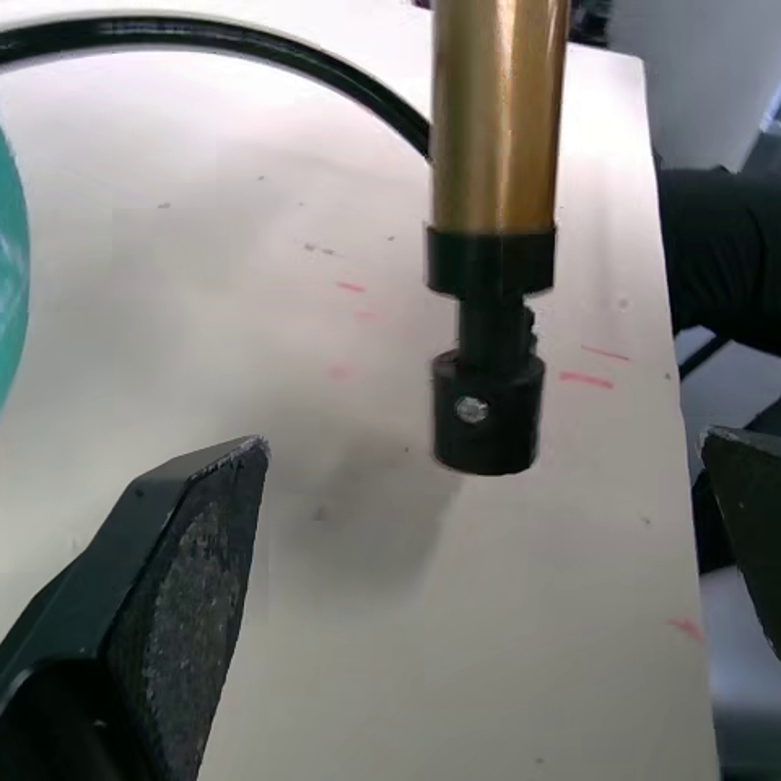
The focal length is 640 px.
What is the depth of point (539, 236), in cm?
13.0
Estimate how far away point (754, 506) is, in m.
0.089
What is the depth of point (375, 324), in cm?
22.8
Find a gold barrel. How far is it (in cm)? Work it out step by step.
Location: (498, 47)
Edge pixels: (433, 116), (559, 117)
Span in the image = √((559 − 433)² + (117 − 116)²) = 126 px
Physical span ≈ 2.4 cm
Depth = focal length × physical span ÷ span in the image = 640 × 2.4 ÷ 126 = 12.2 cm
